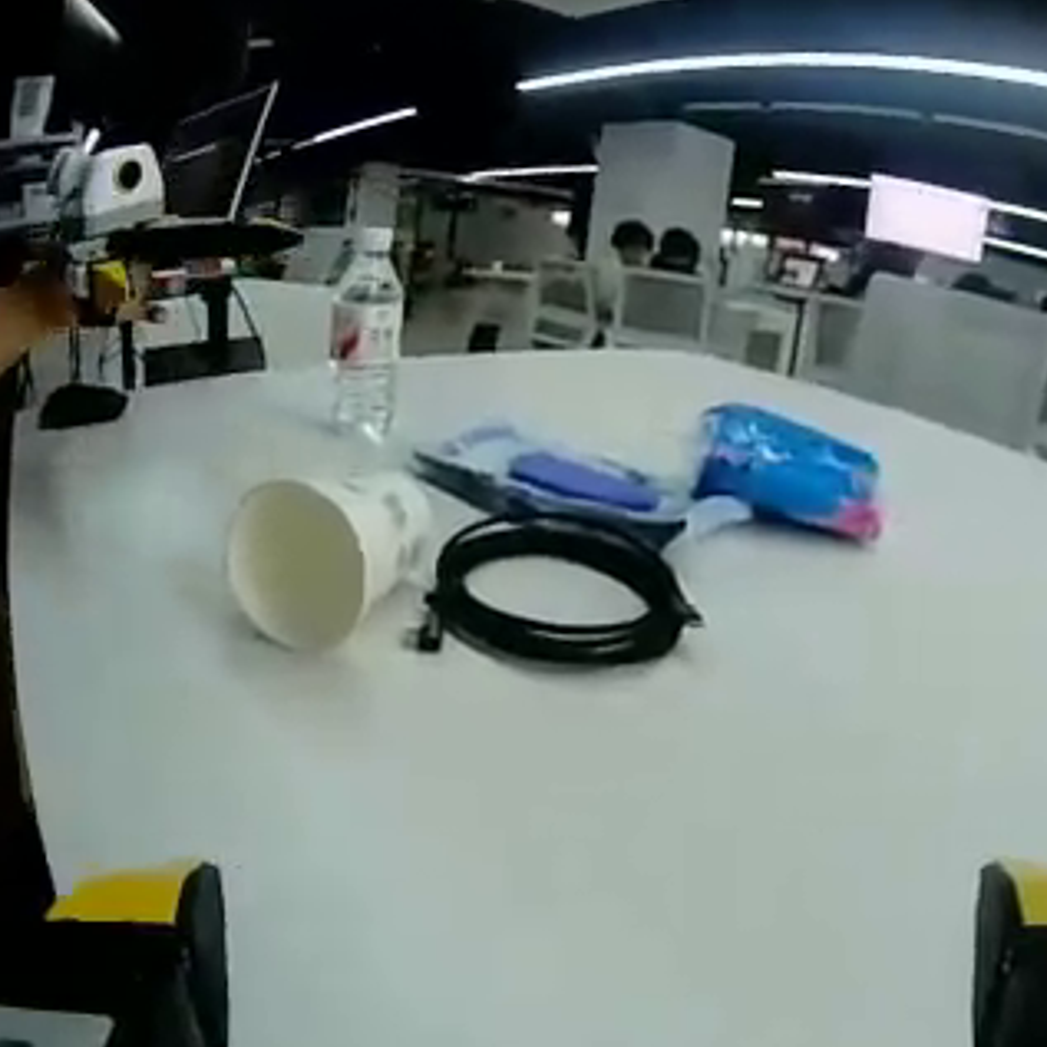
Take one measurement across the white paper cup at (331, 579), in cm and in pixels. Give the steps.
Actual size: about 6.6 cm
Opposite edges: (326, 484), (336, 645)
Apparent size = sqrt((336 - 326)^2 + (645 - 484)^2) = 161 px
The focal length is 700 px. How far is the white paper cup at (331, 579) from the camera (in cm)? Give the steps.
Distance from the camera = focal length * actual size / apparent size = 700 * 6.6 / 161 = 28.7 cm
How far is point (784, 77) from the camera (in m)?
3.689
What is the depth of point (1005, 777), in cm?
24.2
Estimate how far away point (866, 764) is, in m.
0.247
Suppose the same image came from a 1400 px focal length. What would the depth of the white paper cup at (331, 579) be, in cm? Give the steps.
Distance from the camera = focal length * actual size / apparent size = 1400 * 6.6 / 161 = 57.4 cm
